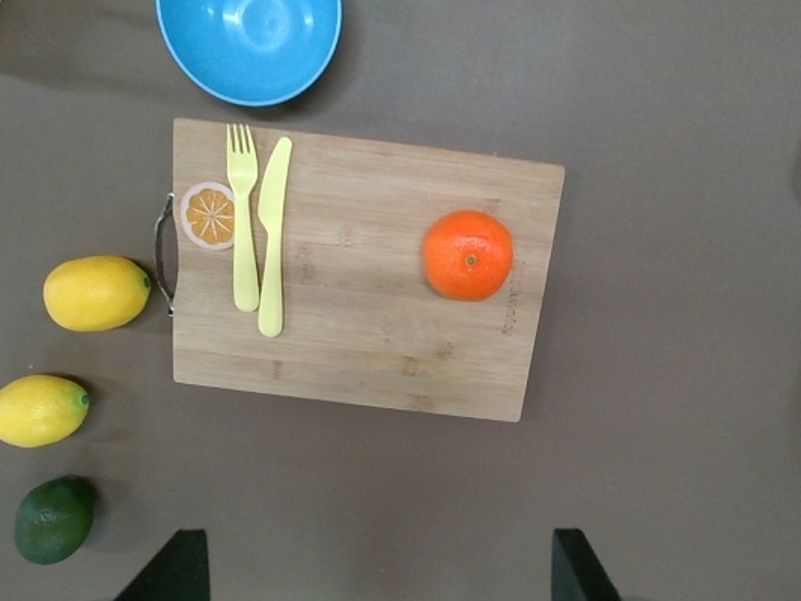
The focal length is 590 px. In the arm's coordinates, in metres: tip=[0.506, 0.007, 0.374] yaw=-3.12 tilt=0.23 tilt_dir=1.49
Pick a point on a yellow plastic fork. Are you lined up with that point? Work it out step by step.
Yellow plastic fork: at (243, 214)
Where the gripper would land: (416, 262)
Offset right in the image ~ -0.146 m
Offset up in the image ~ 0.045 m
Image right, in the arm's axes = (cos(yaw), sin(yaw)) = (cos(-3.12), sin(-3.12)) = (-1.000, -0.022)
Image up, in the arm's axes = (-sin(yaw), cos(yaw)) = (0.022, -1.000)
Move = offset right * image right + offset up * image up = -0.146 * (-1.000, -0.022) + 0.045 * (0.022, -1.000) = (0.147, -0.042) m
New position = tip + move = (0.506, 0.007) + (0.147, -0.042) = (0.653, -0.035) m
Distance to move = sqrt(0.147**2 + (-0.042)**2) = 0.153 m
Lined up (within 0.02 m)? 0.153 >= 0.02, so no
